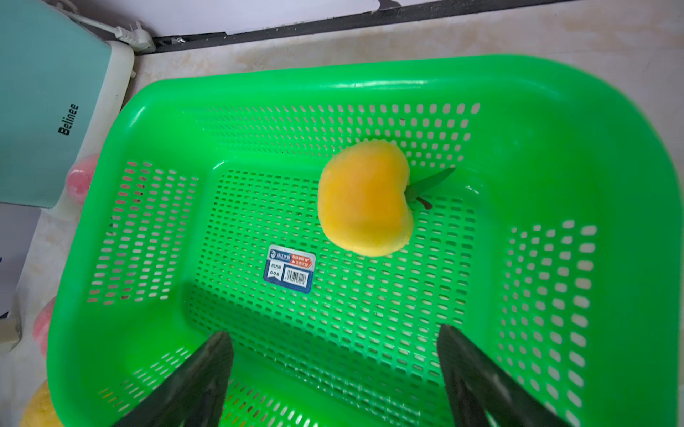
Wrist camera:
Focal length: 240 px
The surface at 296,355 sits 22.3cm from the camera.
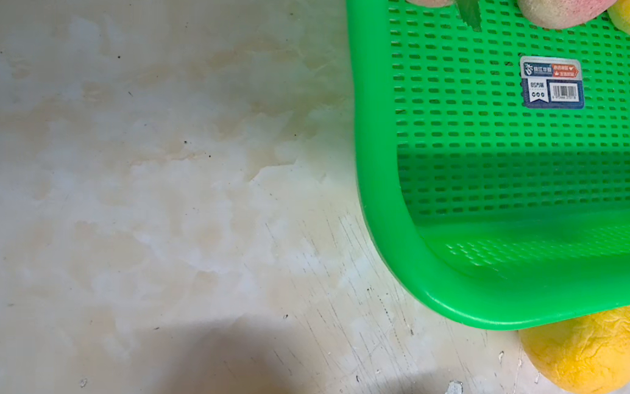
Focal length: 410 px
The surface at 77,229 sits 22.2cm from the camera.
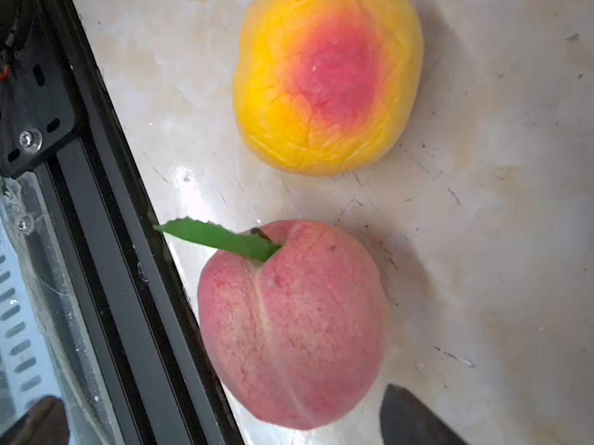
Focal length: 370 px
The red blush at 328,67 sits 12.6cm from the camera.
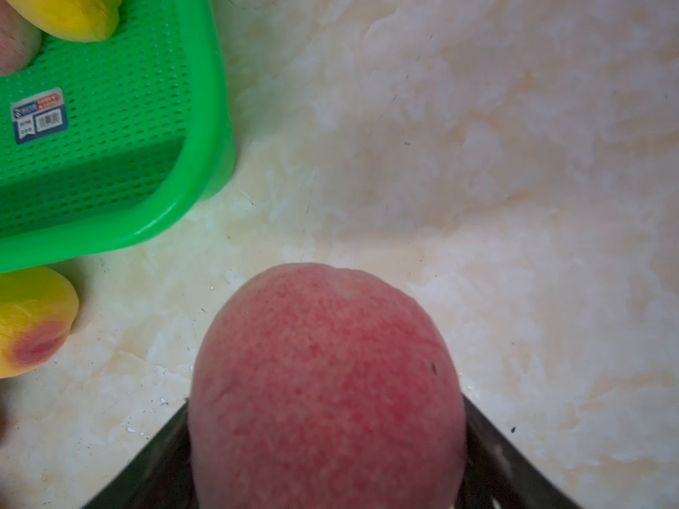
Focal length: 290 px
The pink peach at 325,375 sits 6.2cm from the camera.
